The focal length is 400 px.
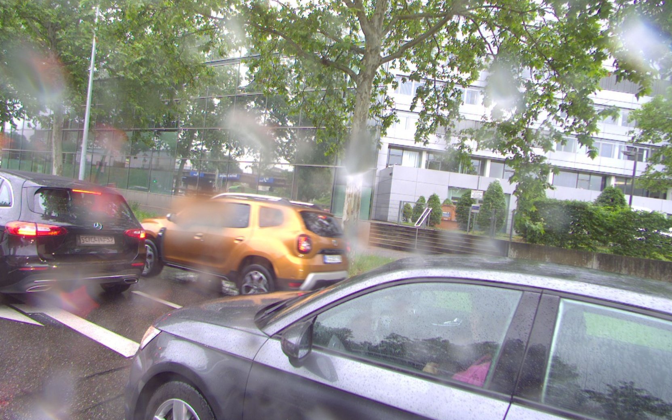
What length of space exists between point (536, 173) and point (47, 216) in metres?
8.67

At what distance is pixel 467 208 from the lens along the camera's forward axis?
2335cm

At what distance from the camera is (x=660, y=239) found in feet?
46.6

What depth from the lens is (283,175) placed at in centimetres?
2235

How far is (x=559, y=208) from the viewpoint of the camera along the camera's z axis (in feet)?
51.3

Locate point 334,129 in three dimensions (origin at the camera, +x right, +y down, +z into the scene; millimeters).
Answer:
(-31, -2363, 12274)

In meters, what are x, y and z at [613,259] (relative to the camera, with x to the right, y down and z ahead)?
(9.99, 1.72, 14.63)

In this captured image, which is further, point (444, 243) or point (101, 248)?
point (444, 243)

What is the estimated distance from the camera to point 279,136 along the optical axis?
2839cm

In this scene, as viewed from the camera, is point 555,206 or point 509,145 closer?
point 509,145

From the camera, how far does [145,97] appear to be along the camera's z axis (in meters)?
17.2

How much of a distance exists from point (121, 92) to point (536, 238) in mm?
18191

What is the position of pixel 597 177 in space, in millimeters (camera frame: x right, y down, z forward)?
(30923, -3719, 48086)

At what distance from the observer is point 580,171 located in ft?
154

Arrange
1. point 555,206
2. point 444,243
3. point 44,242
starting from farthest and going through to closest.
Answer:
point 444,243 > point 555,206 > point 44,242

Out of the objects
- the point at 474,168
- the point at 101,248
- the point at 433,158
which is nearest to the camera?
the point at 101,248

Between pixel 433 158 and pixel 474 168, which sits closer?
pixel 474 168

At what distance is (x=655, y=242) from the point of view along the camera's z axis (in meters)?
14.3

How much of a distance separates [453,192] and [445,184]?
1.44m

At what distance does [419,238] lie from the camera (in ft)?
62.3

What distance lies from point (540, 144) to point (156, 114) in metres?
16.2

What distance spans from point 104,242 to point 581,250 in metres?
16.1

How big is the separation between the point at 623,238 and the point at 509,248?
378 cm
